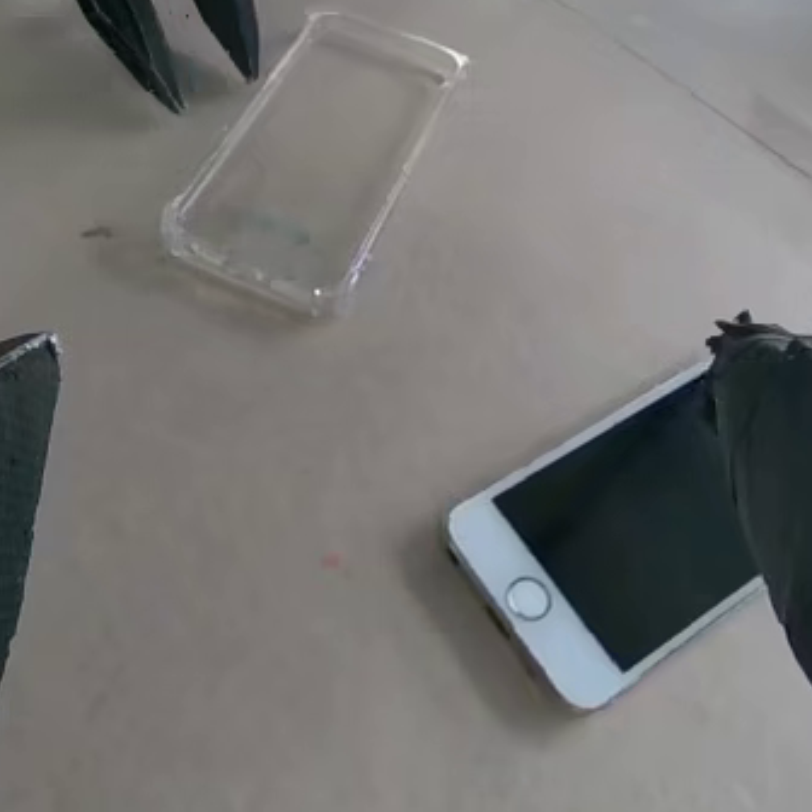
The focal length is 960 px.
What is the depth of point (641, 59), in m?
0.35
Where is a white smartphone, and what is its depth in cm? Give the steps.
Pixel: (602, 552)
Edge pixels: (568, 442), (688, 641)
Apparent span = √((688 - 568)² + (641 - 442)²) = 232 px
Physical span ≈ 5.4 cm
Distance = focal length · physical span / apparent span = 960 · 5.4 / 232 = 22.3 cm
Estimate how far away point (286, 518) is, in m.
0.24
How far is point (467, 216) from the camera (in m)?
0.30
